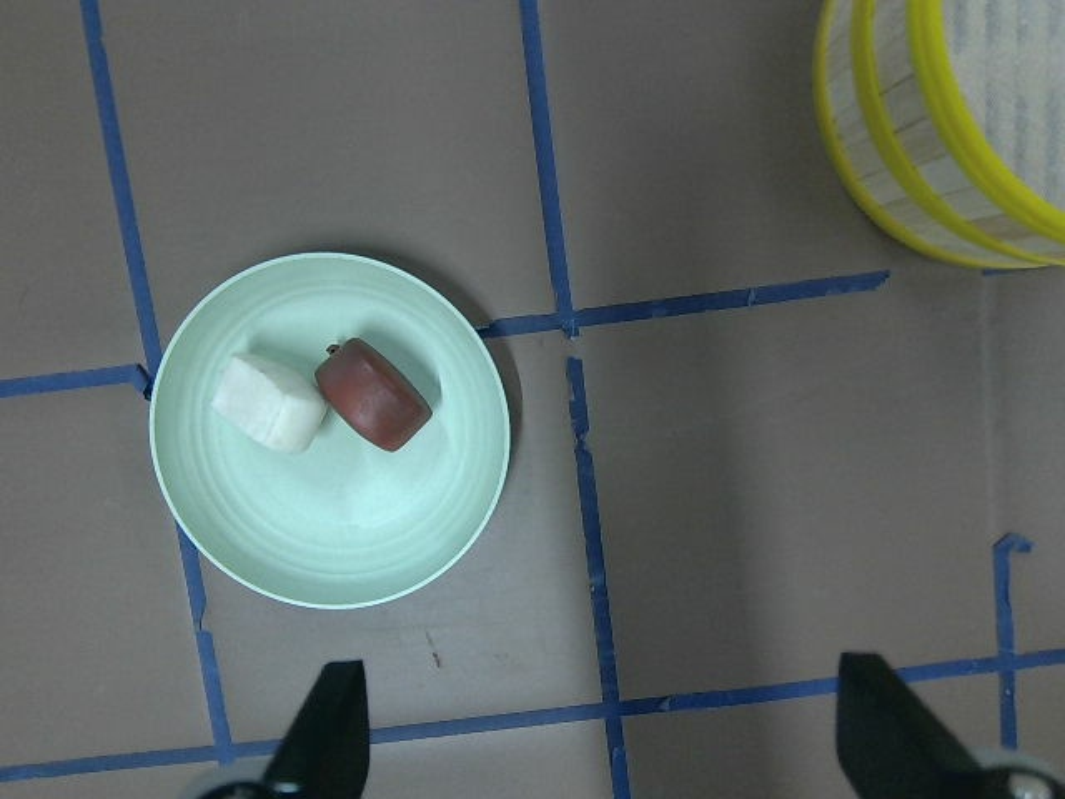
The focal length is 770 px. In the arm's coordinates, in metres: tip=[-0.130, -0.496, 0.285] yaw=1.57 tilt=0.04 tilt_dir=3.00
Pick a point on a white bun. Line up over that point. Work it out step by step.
White bun: pixel (267, 400)
Spot straight below the gripper: (559, 461)
Offset right in the picture ≈ -0.154 m
Offset up in the picture ≈ 0.043 m
Picture right, in the arm's axes = (cos(yaw), sin(yaw)) = (cos(1.57), sin(1.57)) = (0.001, 1.000)
Picture up, in the arm's axes = (-sin(yaw), cos(yaw)) = (-1.000, 0.001)
Move = offset right × picture right + offset up × picture up = -0.154 × (0.001, 1.000) + 0.043 × (-1.000, 0.001) = (-0.043, -0.154) m
Goal = tip + move = (-0.130, -0.496) + (-0.043, -0.154) = (-0.173, -0.650) m
Distance to move = √((-0.043)² + (-0.154)²) = 0.160 m
Already lined up (within 0.02 m)? 0.160 ≥ 0.02, so no
